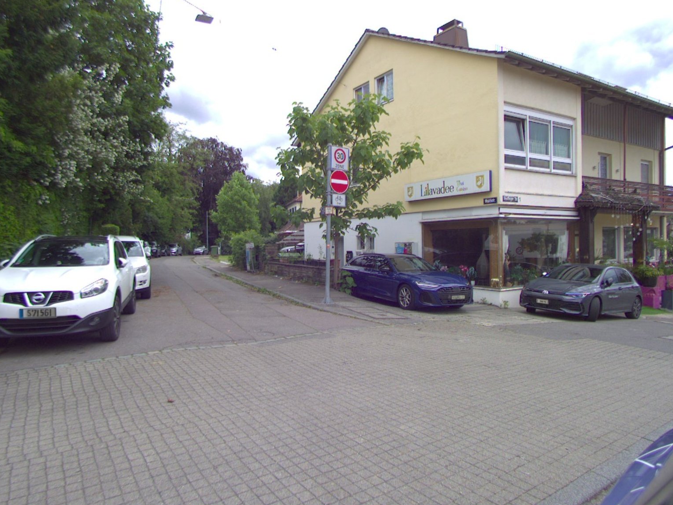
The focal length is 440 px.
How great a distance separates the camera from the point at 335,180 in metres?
11.4

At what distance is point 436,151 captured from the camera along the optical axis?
1515 centimetres

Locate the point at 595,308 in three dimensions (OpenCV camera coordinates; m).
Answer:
(6.47, 1.34, 11.69)

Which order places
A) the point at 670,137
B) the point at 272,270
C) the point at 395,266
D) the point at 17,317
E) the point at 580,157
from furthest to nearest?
the point at 670,137, the point at 272,270, the point at 580,157, the point at 395,266, the point at 17,317

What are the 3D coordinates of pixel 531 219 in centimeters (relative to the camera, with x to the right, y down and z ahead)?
(620, -102, 1461)

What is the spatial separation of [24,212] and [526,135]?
1404 cm

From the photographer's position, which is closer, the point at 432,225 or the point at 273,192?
the point at 432,225

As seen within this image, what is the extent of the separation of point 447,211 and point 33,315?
1243cm

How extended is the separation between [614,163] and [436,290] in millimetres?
13866

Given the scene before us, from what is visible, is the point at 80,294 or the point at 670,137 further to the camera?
the point at 670,137

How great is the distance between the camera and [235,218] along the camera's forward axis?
44.4 m

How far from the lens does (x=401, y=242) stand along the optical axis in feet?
53.7

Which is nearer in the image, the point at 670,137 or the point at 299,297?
the point at 299,297

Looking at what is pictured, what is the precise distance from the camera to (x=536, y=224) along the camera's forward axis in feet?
48.2

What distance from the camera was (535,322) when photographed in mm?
10527

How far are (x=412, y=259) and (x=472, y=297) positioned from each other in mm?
2780

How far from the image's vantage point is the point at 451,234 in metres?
18.7

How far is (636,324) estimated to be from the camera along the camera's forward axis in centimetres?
1108

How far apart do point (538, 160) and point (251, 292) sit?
9931mm

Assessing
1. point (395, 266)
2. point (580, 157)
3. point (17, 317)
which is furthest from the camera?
point (580, 157)

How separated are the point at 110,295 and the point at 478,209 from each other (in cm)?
1119

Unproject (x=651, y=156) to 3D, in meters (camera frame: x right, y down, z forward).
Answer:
(14.74, -4.38, 22.00)

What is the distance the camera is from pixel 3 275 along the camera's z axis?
224 inches
